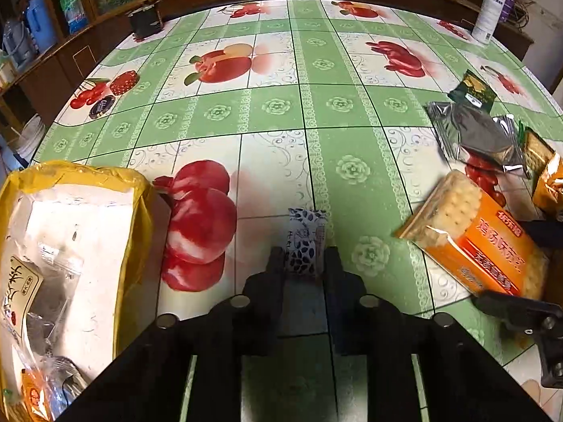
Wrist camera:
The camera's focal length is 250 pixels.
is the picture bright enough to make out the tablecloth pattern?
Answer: yes, it's clear enough
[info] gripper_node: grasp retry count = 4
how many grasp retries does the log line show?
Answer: 4 retries
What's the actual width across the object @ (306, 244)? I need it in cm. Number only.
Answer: 2.0
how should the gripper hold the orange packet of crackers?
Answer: gently, so they don't crumble
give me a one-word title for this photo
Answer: snacks
